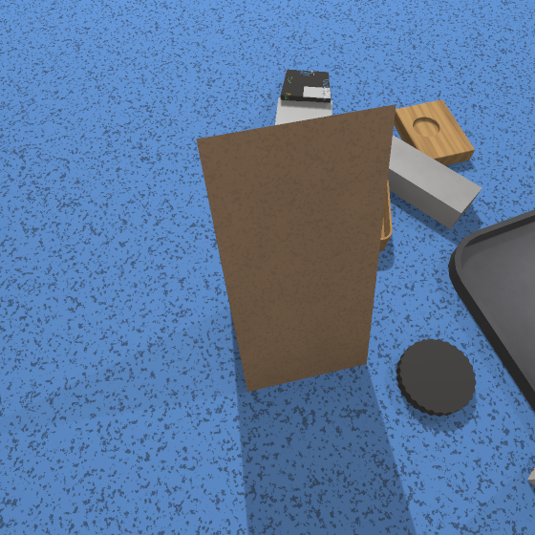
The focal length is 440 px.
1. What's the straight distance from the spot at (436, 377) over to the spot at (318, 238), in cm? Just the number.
15.0
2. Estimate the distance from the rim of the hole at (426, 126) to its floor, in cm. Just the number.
0.4
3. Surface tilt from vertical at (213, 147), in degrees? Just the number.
21
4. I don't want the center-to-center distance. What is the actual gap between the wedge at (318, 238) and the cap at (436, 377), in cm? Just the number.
2.2
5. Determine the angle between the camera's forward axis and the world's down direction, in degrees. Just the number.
28
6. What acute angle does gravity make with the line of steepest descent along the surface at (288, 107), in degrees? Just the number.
90
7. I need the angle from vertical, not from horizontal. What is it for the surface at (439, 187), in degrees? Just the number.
90
